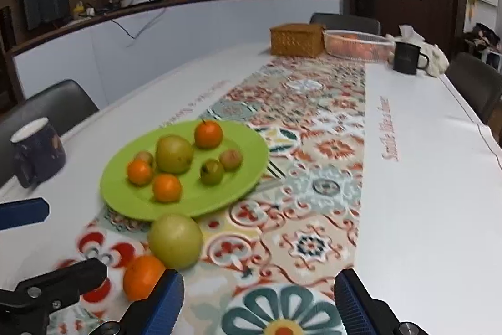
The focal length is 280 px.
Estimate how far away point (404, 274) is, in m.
0.225
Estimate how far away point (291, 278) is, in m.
0.231
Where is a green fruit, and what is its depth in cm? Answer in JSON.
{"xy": [175, 236], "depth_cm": 22.4}
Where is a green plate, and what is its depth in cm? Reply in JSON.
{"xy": [127, 198], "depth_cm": 30.0}
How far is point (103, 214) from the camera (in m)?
0.302
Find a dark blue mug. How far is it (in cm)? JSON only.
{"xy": [36, 143], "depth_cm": 33.2}
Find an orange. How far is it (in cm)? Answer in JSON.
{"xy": [142, 275], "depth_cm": 19.9}
